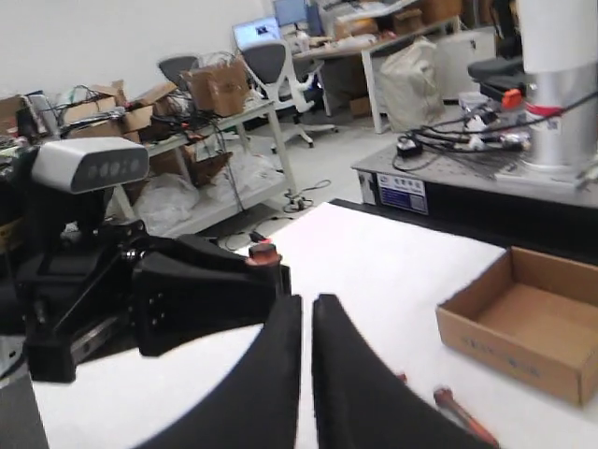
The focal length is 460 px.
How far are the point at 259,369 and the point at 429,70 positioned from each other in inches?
123.35

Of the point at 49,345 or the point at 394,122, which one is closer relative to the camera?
the point at 49,345

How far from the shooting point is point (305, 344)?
1.693 feet

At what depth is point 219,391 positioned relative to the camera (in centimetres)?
7.4

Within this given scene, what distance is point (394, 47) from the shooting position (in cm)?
337.8

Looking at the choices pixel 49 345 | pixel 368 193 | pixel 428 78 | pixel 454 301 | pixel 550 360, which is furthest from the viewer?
pixel 428 78

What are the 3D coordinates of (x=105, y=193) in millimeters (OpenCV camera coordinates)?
(-102, -6, 235)

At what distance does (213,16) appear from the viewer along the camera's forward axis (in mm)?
3539

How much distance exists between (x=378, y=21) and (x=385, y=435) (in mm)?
3694

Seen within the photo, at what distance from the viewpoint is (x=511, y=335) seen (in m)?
0.440

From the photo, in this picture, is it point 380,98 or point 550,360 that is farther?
point 380,98

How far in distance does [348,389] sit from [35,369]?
18.7 centimetres

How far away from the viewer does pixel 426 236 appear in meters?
0.623

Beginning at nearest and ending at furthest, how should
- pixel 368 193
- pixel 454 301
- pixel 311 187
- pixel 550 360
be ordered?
pixel 550 360 → pixel 454 301 → pixel 368 193 → pixel 311 187

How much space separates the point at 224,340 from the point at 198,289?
1.176 feet

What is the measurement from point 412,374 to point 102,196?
0.339m

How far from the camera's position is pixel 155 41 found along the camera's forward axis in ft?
10.690

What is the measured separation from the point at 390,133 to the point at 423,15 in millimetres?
1116

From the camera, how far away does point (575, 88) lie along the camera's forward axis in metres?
0.532

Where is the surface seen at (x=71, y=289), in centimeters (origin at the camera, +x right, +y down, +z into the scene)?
(-10.8, 3.9, 21.2)

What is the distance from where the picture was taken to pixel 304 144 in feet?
10.448

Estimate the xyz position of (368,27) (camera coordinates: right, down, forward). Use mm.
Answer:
(480, -1322, 3402)

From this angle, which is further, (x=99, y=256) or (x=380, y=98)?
(x=380, y=98)
